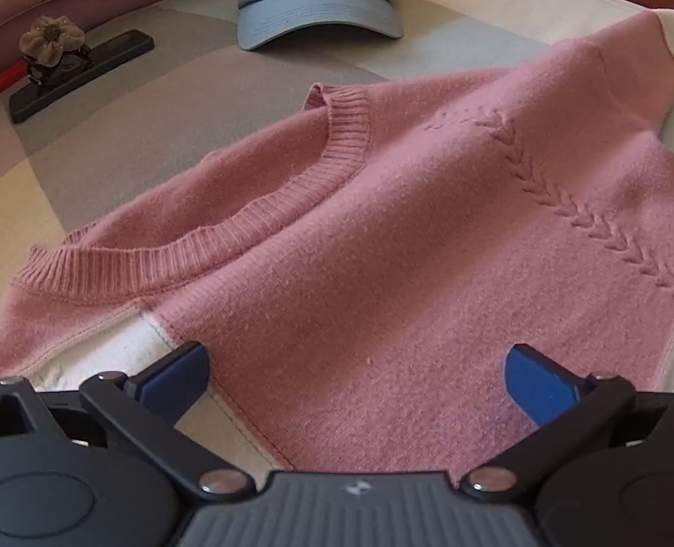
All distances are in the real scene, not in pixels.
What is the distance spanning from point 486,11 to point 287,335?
429mm

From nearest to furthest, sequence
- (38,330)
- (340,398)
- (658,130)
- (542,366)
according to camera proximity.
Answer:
(542,366) → (340,398) → (38,330) → (658,130)

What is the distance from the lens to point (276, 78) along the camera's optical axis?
12.72 inches

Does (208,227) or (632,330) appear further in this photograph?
(208,227)

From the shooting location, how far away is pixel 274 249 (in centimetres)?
17.8

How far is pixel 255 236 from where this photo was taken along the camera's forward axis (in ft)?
0.69

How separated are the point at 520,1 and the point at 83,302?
533 millimetres

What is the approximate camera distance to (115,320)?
0.18 m

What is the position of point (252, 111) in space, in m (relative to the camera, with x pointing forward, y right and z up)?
(0.293, -0.058, 0.109)

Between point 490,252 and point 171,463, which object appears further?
point 490,252

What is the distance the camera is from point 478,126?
8.49 inches

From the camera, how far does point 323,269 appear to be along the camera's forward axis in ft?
0.57

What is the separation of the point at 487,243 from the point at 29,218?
0.876 feet

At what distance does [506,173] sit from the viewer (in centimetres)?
21.3

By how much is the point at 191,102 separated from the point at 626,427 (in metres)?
0.33

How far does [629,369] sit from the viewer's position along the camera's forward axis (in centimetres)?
15.2

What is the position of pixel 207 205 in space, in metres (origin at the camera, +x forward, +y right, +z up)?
(0.219, -0.065, 0.033)

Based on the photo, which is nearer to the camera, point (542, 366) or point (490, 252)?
point (542, 366)

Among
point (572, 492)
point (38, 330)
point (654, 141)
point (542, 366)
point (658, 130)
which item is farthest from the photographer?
point (658, 130)

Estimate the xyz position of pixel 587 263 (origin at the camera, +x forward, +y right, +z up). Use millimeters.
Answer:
(186, 114, 3)

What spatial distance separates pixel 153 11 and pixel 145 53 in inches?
6.41

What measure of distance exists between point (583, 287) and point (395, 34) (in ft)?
0.94

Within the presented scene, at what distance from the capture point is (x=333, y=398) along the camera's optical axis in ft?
0.52
